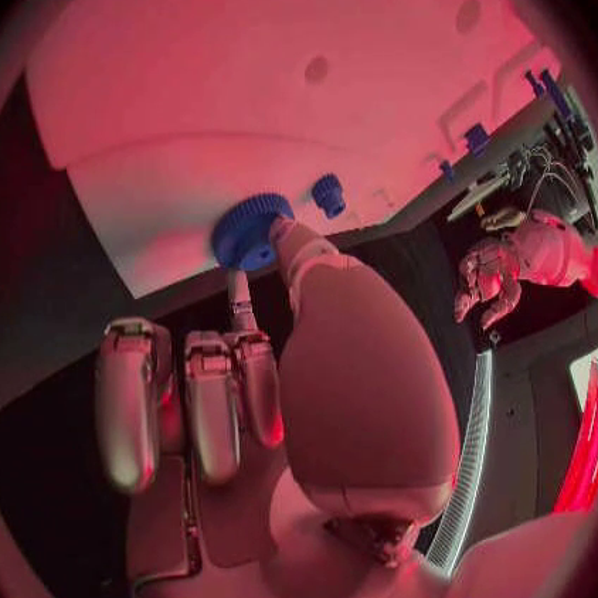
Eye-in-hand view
1. what depth is pixel (319, 148) at
I need it in m.
0.091 meters
2. How far is pixel (123, 265) to pixel (323, 228) in m?
0.184 meters
3. Looking at this photo, what's the depth of pixel (123, 265) in m?
0.077 meters
4. Measure the straight-line distance from pixel (319, 148) to pixel (349, 199). I need it in m.
0.091 meters
